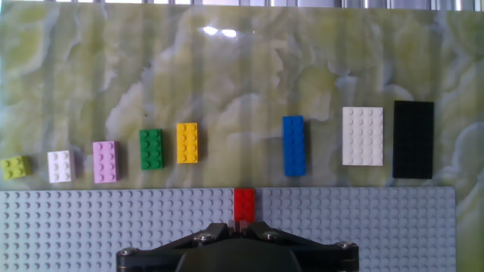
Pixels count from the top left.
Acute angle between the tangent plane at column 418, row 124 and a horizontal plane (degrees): 1
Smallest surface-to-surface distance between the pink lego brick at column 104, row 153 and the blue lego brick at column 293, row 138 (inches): 5.1
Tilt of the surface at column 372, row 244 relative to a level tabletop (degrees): 1
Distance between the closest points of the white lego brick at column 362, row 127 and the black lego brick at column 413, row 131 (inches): 0.3
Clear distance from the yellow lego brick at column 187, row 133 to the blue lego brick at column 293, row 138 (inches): 2.7
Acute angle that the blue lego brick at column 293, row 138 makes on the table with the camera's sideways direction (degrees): 87
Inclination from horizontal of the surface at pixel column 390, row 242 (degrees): 1
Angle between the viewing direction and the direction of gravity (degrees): 2
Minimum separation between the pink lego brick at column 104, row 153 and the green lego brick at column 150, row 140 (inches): 0.7
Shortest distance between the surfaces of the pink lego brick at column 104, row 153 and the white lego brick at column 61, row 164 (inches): 0.7
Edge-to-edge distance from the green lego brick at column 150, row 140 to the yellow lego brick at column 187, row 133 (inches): 0.4
